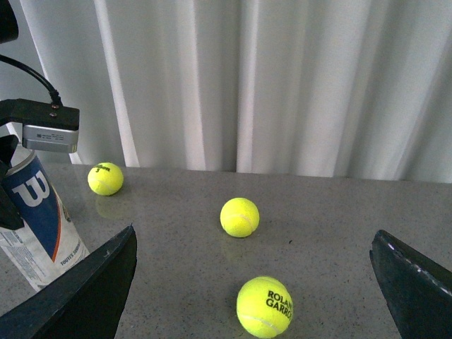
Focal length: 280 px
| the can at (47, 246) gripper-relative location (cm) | left: 20, then down: 14, then forward: 14 |
